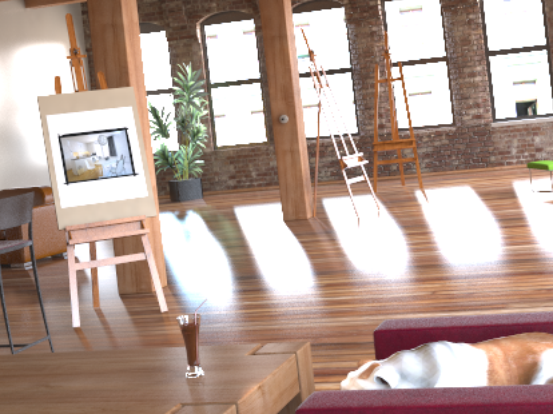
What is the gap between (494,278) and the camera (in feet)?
26.5

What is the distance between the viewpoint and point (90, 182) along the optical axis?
816 cm

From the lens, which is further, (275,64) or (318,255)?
(275,64)

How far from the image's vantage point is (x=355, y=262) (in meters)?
9.54

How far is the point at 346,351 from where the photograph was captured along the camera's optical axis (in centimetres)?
632

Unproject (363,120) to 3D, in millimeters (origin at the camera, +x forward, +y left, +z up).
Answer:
(17919, -1326, 1309)

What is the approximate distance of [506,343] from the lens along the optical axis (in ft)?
11.1

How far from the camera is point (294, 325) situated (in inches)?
284

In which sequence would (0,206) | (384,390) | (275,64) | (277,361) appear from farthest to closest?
1. (275,64)
2. (0,206)
3. (277,361)
4. (384,390)

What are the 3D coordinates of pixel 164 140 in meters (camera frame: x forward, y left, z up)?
(19.07, 1.80, 1.07)

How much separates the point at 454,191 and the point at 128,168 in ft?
23.5

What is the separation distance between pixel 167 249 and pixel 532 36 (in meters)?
7.75

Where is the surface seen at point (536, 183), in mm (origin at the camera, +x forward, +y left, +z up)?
(14553, -3173, 293)

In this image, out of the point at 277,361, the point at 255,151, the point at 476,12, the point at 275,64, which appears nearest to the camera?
the point at 277,361

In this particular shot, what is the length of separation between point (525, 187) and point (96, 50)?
683 centimetres

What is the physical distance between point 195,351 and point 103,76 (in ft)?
16.6

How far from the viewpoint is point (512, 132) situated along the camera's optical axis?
17284 millimetres

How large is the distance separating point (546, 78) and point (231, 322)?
35.6 ft

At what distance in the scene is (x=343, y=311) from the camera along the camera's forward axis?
746 cm

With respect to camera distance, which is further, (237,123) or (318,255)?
(237,123)

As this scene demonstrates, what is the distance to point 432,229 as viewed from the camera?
1117cm

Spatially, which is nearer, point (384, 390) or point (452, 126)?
point (384, 390)

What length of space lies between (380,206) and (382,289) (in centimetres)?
576
